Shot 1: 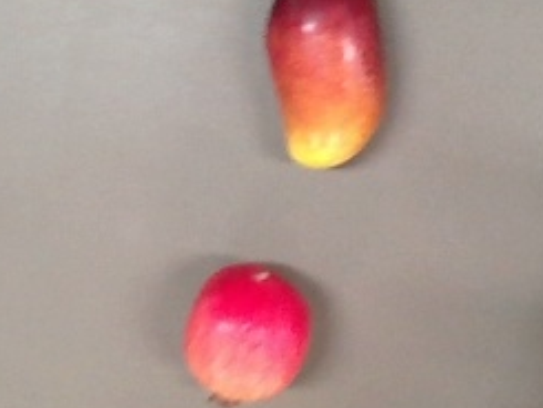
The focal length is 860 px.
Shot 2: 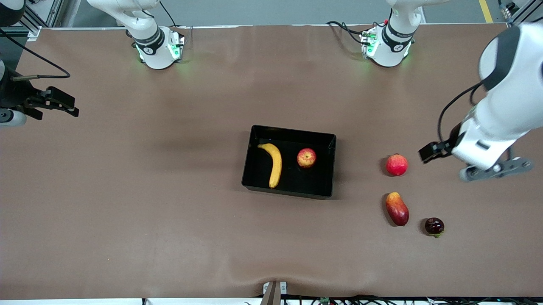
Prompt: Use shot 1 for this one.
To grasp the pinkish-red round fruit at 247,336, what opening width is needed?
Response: About 7.3cm.

